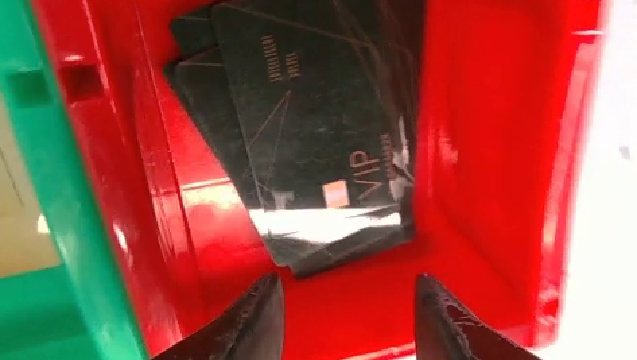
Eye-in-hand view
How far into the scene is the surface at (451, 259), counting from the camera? 0.228 meters
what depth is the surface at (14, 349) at 0.219 meters
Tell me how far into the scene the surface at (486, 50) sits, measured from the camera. 0.175 meters
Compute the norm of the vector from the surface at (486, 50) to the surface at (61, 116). 0.120 meters
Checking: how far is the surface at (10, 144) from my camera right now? 0.190 meters
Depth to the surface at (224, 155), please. 0.204 meters
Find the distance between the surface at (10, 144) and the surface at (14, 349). 0.082 meters
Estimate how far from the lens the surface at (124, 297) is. 0.137 meters
